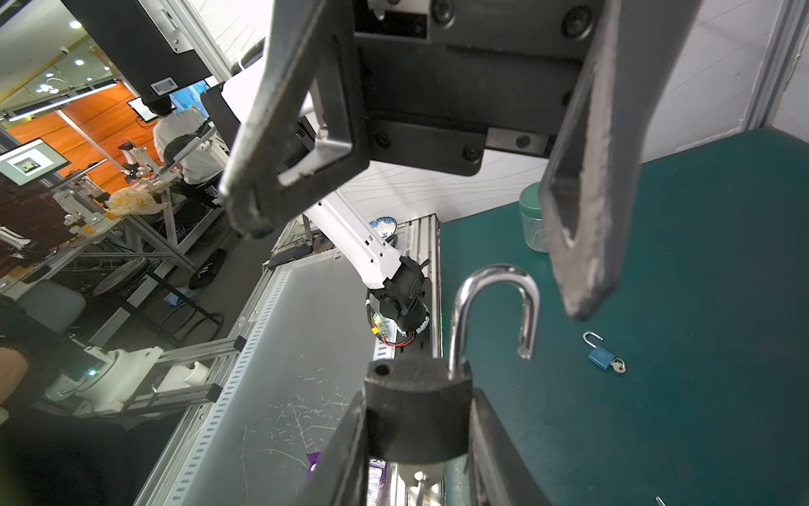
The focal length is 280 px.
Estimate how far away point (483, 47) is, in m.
0.095
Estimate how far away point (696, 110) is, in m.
0.606
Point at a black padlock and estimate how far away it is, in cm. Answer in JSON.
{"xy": [417, 401], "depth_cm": 8.2}
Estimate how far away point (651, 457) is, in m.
0.323
